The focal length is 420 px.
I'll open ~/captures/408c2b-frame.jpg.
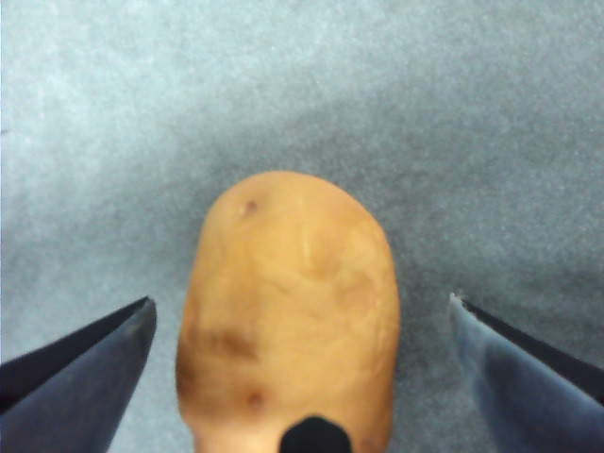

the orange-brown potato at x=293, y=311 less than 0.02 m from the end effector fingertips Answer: No
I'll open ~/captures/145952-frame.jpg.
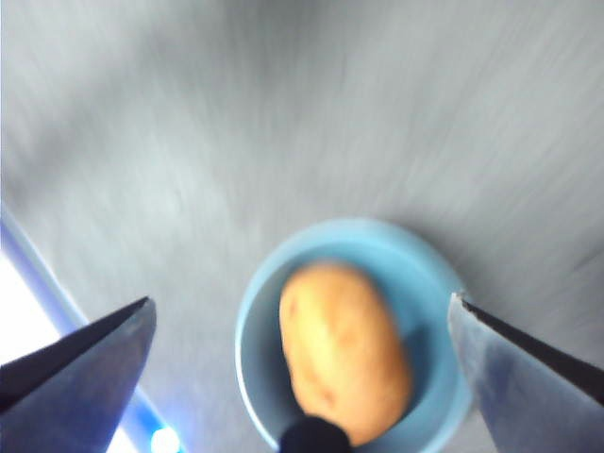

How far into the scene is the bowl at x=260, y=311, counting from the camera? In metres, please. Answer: 0.238 m
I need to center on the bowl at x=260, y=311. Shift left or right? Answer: Left
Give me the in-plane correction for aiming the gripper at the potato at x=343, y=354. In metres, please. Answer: 0.017 m right / 0.065 m down
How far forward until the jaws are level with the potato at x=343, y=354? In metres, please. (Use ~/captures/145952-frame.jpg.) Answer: 0.060 m
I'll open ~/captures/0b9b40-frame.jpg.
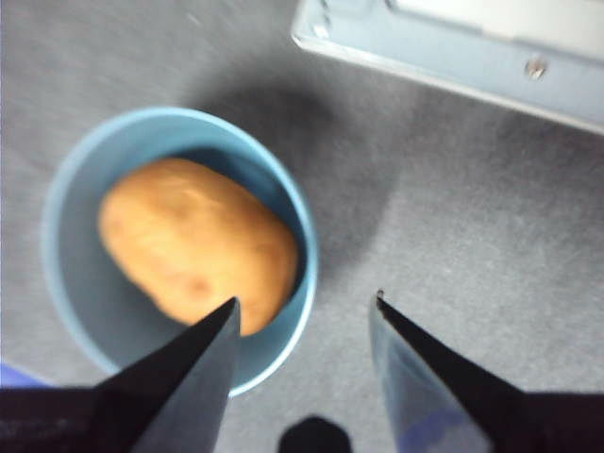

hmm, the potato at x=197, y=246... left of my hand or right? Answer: Left
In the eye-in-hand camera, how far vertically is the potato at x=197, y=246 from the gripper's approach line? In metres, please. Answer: 0.004 m up
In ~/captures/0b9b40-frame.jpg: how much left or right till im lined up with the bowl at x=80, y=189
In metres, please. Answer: 0.098 m left
